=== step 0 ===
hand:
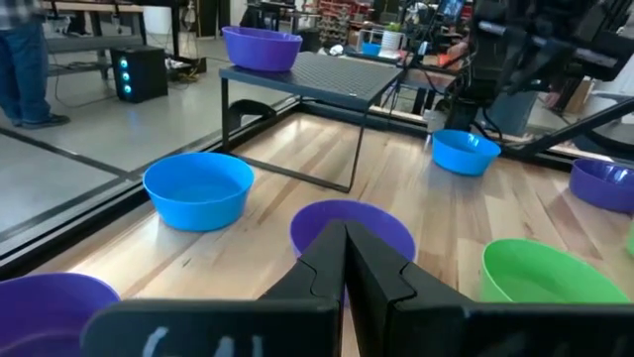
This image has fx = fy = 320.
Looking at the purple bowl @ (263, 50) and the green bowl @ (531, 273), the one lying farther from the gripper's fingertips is the purple bowl.
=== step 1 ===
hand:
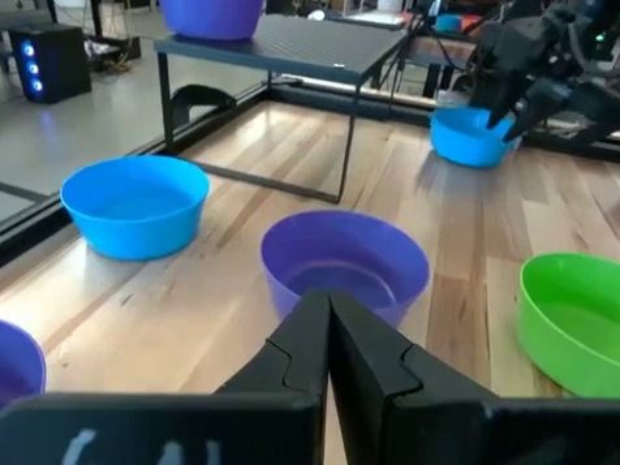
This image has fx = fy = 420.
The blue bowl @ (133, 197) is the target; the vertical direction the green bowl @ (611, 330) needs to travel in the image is up.
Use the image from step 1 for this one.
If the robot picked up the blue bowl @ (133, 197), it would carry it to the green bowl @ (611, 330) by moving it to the right in the frame.
